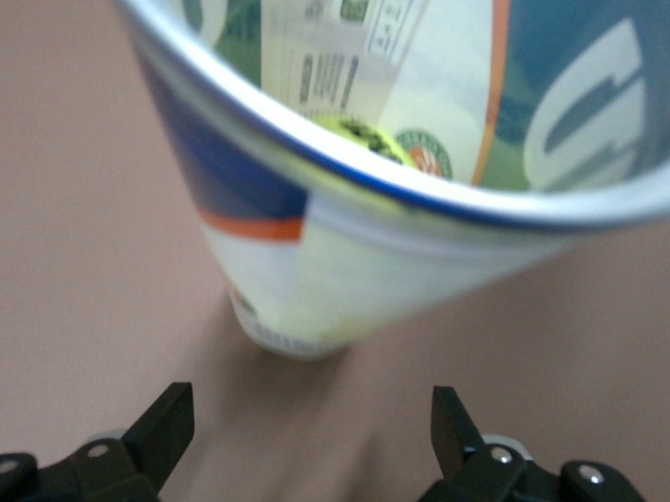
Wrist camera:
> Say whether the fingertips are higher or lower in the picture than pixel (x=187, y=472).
higher
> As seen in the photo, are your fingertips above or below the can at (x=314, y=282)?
below
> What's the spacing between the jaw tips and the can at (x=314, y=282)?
101 mm
